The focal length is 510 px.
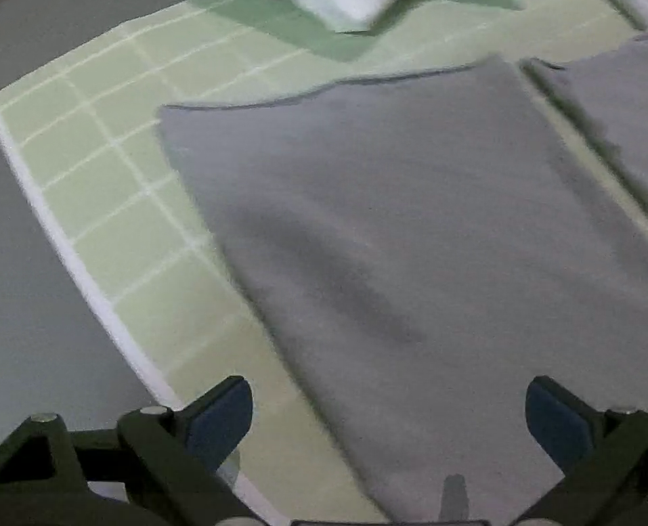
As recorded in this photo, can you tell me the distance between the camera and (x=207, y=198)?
9.62 inches

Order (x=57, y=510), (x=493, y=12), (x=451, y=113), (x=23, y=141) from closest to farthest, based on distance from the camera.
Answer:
(x=57, y=510), (x=23, y=141), (x=451, y=113), (x=493, y=12)

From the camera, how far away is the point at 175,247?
0.229 meters

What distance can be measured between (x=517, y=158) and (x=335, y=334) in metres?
0.166

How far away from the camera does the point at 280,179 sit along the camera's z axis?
10.08 inches

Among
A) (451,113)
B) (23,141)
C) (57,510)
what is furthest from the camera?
(451,113)

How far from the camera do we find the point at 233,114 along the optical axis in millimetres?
272

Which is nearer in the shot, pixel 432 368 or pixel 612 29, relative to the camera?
pixel 432 368

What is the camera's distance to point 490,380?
0.219 m

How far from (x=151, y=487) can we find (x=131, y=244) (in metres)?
0.170

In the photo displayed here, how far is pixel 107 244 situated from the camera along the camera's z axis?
0.734 ft

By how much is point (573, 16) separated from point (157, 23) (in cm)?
37.8

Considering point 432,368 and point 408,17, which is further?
point 408,17

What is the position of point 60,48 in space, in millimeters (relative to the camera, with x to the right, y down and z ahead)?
(-180, -138, 278)

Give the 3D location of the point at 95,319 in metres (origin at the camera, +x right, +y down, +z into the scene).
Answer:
(-0.102, 0.026, 0.206)

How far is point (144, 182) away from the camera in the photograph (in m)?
0.243

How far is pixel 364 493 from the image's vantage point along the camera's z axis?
0.622ft

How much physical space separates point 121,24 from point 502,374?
31.9cm

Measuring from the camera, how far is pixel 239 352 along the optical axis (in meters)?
0.211

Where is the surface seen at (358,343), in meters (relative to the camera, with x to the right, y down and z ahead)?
(0.015, 0.036, 0.220)

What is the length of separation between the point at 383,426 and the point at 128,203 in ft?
0.523

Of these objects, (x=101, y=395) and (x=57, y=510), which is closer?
(x=57, y=510)

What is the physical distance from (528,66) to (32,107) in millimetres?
348
